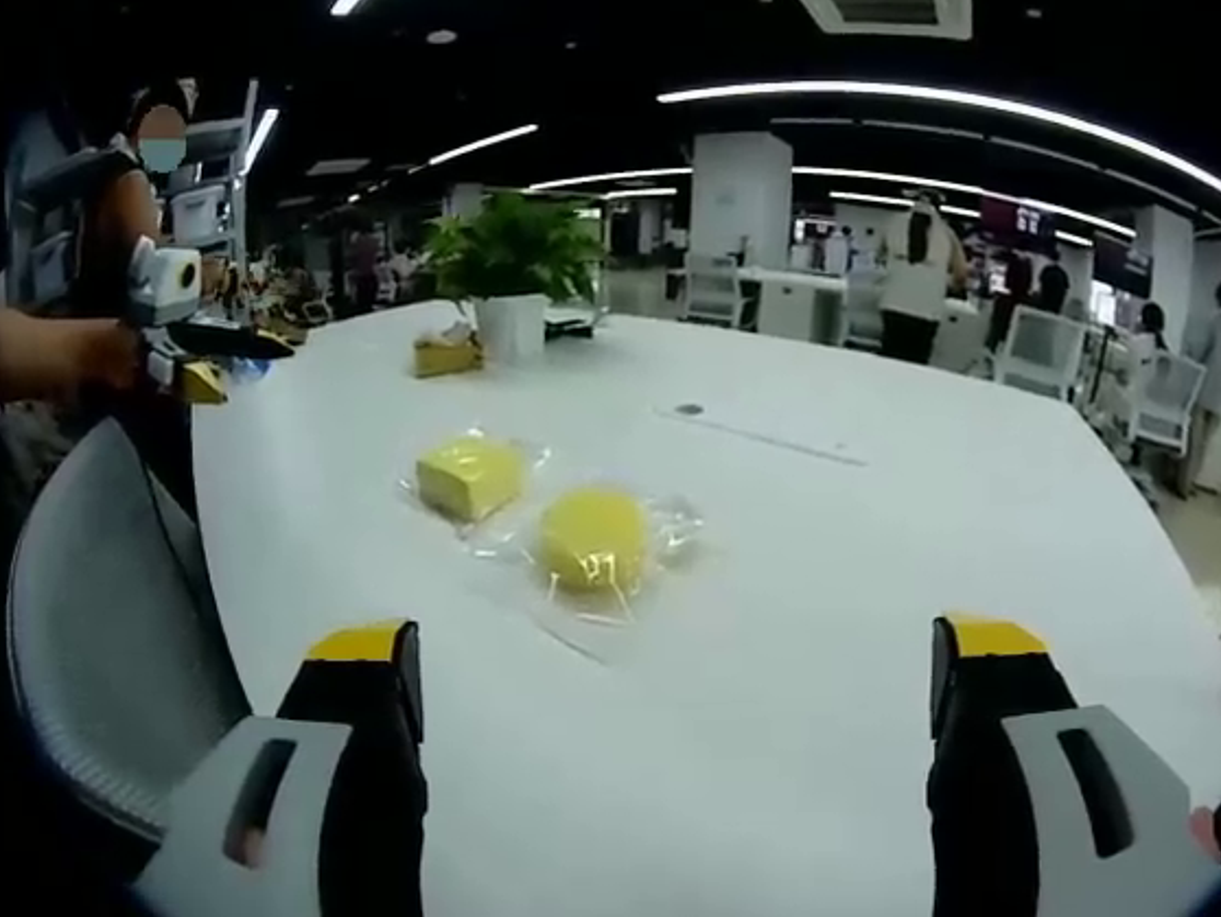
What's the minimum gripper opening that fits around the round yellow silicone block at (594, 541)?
7.4cm
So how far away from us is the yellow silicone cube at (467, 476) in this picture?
36.6cm
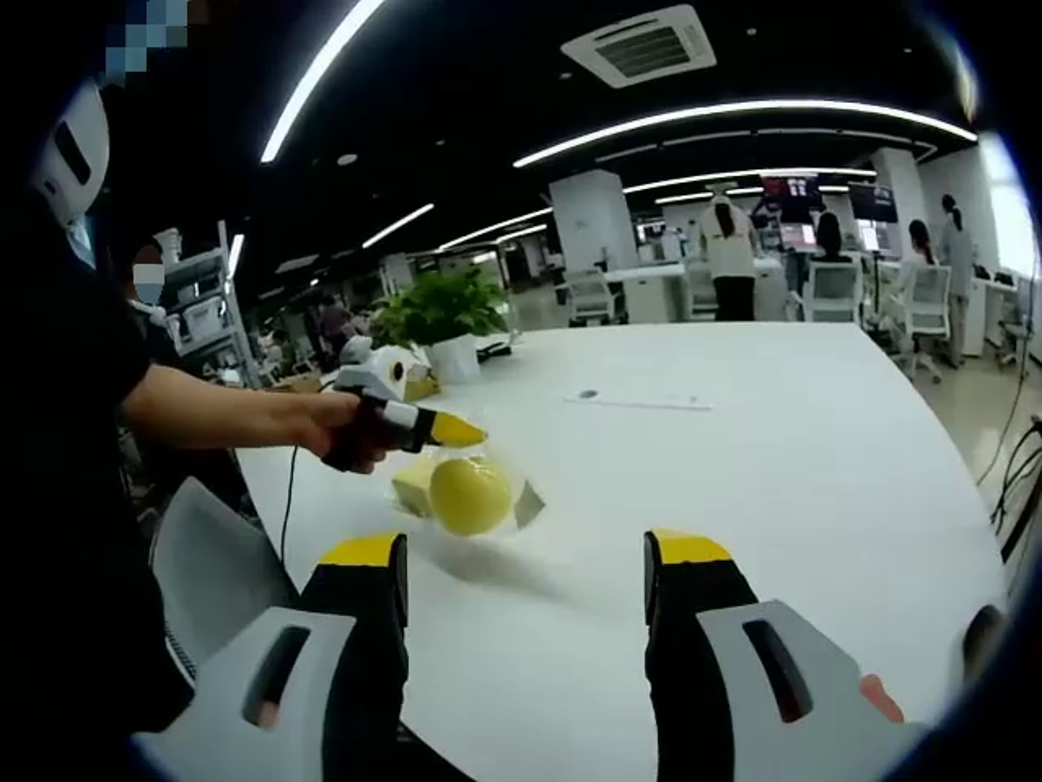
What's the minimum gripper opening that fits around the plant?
18.4cm
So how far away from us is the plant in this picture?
87.6cm
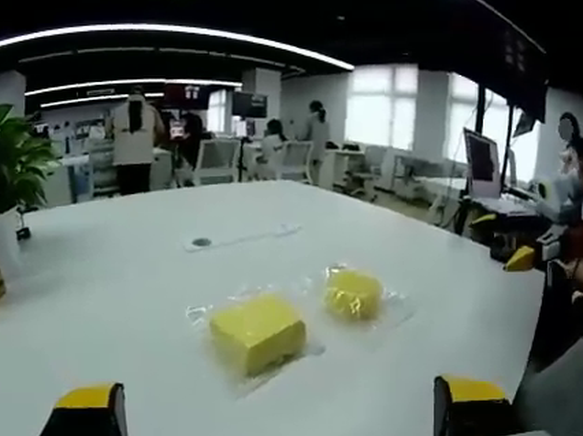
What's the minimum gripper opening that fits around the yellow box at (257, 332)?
9.6cm
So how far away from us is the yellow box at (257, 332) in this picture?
28.6cm
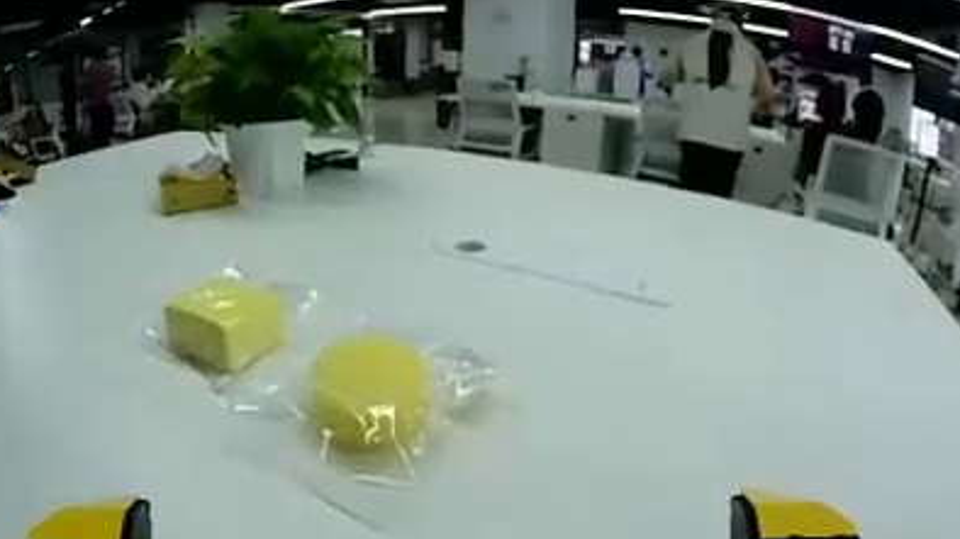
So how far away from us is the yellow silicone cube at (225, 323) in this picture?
36.3cm
